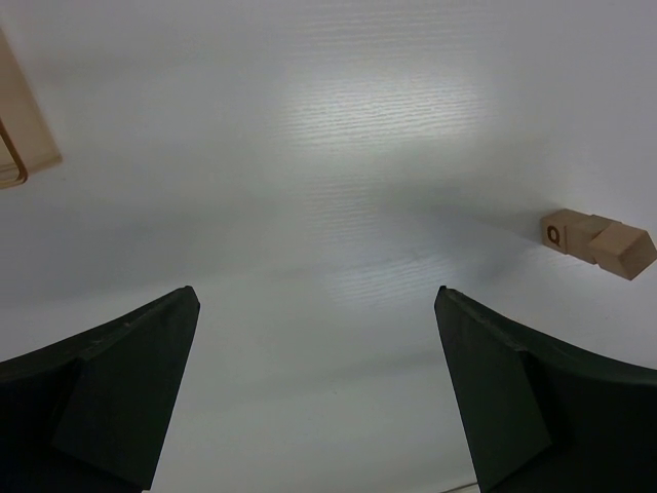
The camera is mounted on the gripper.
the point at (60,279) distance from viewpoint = 29.3 centimeters
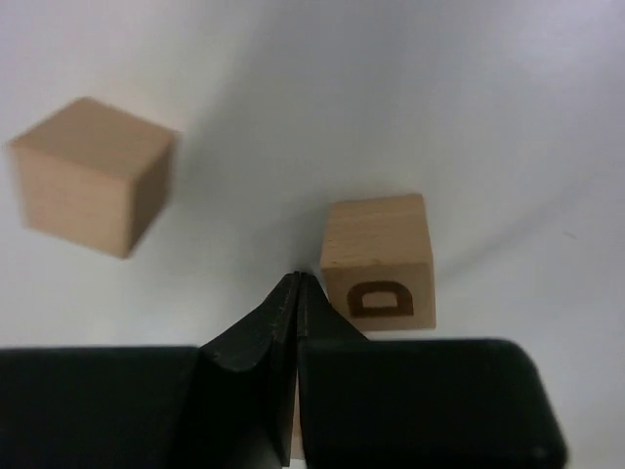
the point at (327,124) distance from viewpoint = 10.8 centimeters
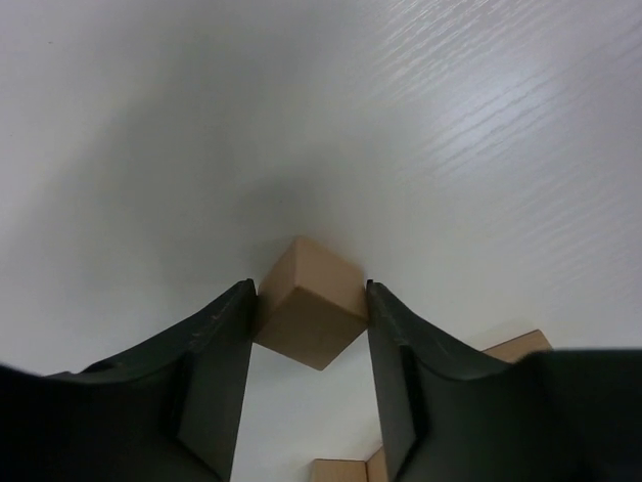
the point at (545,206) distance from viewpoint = 14.2 centimeters
